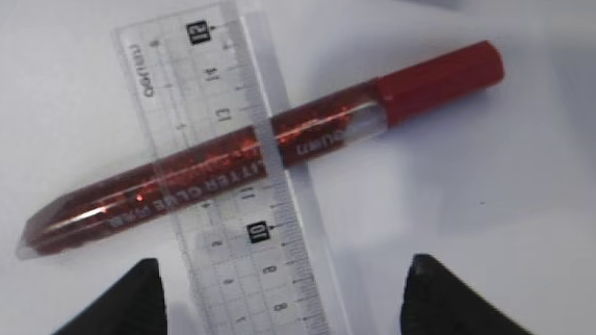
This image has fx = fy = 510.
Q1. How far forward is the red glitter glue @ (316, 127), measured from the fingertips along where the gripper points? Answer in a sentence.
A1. The fingertips would draw level with the red glitter glue @ (316, 127) after a forward move of 20 millimetres.

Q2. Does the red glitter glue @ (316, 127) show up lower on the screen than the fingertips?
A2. No.

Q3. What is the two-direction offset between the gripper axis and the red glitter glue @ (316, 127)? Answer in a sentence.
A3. You point straight at the red glitter glue @ (316, 127) after moving 9 millimetres right and 29 millimetres up.

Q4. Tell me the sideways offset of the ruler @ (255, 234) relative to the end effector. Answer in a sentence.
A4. I need to move sideways to line up with the ruler @ (255, 234), and the move is 7 millimetres left.

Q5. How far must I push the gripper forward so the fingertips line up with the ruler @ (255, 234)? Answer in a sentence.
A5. Only counting the approach direction, the ruler @ (255, 234) is forward of the fingertip plane by 11 millimetres.

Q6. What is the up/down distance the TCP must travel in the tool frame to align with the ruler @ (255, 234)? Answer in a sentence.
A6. Relative to where the jaws point in the wrist view, the ruler @ (255, 234) is 3 millimetres up.

